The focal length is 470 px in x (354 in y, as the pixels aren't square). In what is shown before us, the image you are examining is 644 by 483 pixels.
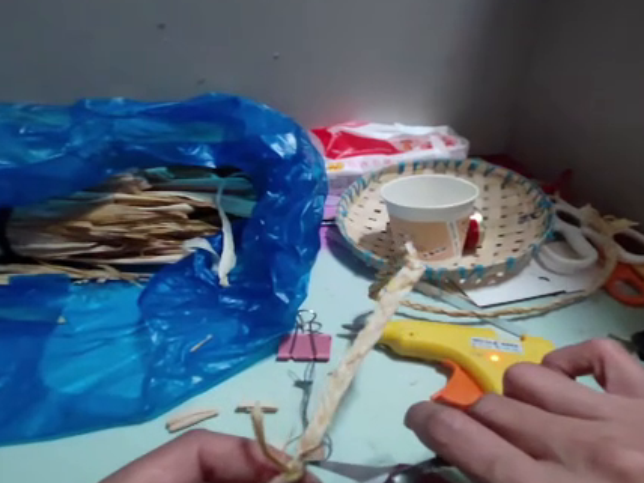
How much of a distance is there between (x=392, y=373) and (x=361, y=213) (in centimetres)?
20.3

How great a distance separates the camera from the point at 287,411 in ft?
0.87

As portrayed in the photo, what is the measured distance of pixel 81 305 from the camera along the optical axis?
358 millimetres

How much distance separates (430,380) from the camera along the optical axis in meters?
0.28

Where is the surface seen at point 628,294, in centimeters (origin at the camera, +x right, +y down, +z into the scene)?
(21.9, 5.0, 32.7)

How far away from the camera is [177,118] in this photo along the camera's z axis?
13.75 inches

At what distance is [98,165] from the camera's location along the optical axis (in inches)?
13.89

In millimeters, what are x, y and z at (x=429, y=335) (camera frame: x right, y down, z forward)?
(66, 75, 284)

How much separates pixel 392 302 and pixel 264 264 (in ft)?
0.43

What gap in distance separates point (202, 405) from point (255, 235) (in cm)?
13.6

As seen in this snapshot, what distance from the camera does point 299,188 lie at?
29.8 cm

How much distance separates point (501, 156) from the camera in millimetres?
554

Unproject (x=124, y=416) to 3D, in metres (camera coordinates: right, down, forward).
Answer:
(-0.104, 0.124, 0.258)

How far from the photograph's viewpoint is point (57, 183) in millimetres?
344

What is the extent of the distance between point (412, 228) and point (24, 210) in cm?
30.3

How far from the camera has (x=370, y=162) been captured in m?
0.47
